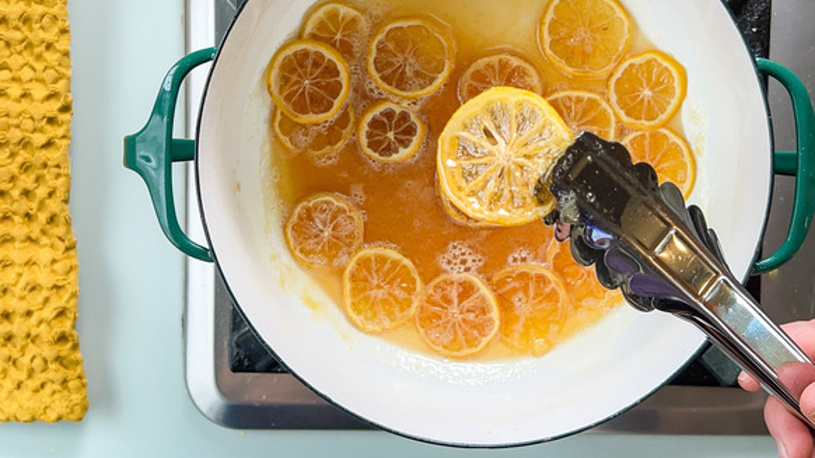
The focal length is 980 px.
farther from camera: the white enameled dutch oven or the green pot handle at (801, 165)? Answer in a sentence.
Given the white enameled dutch oven and the green pot handle at (801, 165), the farther one from the lens is the white enameled dutch oven.
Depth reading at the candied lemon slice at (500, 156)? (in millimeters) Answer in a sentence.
The camera sees the candied lemon slice at (500, 156) at a depth of 490mm.
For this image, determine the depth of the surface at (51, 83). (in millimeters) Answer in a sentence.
The camera is separated from the surface at (51, 83) by 511mm.
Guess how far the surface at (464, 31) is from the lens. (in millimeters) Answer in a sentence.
The estimated depth of the surface at (464, 31) from the camera is 532mm.
